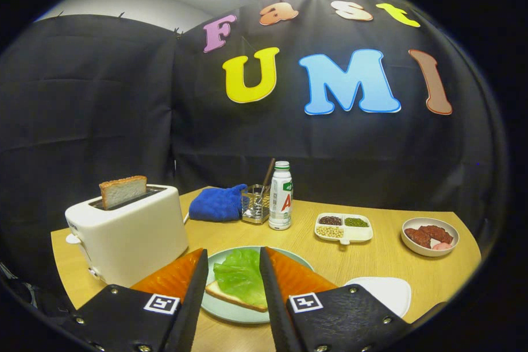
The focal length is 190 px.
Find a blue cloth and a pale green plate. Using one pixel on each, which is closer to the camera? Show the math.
Blue cloth: at (218, 202), depth ≈ 57.3 cm
Pale green plate: at (231, 310), depth ≈ 19.4 cm
Comparison: 19.4 < 57.3
Closer: pale green plate
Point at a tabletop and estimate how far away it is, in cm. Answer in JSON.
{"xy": [369, 258], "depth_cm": 29.1}
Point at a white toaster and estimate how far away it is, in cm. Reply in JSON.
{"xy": [131, 238], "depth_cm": 23.8}
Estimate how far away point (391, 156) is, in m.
0.475
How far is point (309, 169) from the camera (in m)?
0.677
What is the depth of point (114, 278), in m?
0.203
